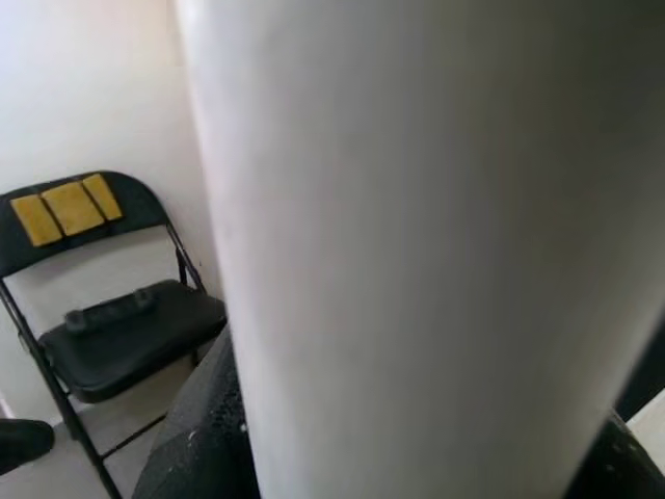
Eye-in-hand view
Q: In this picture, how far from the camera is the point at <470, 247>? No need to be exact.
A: About 53 mm.
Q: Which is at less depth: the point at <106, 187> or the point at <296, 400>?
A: The point at <296, 400>.
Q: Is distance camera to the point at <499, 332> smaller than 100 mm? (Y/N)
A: Y.
